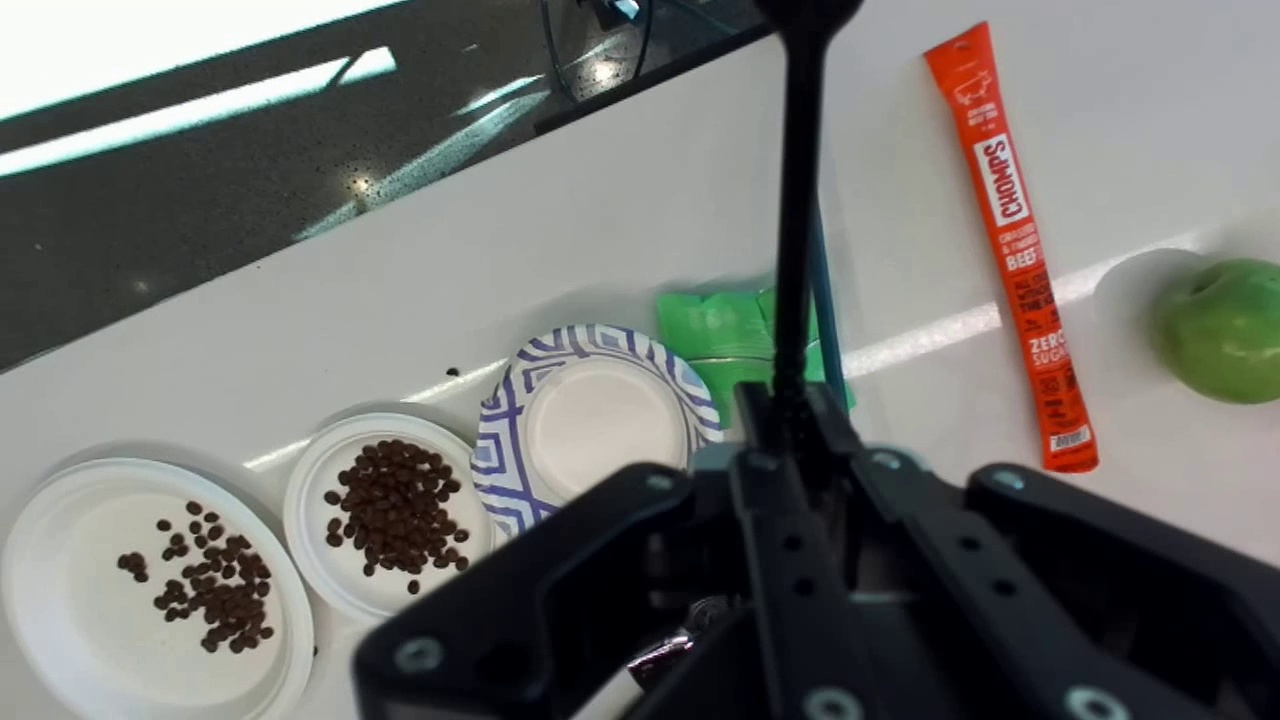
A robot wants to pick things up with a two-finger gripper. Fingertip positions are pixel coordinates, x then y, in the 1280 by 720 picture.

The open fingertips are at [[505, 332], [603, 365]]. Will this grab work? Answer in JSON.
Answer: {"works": false, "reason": "slips"}

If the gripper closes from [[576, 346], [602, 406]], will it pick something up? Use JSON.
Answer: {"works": false, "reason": "finger_hits_object"}

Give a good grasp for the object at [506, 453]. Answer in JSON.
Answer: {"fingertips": [[545, 310], [574, 379]]}

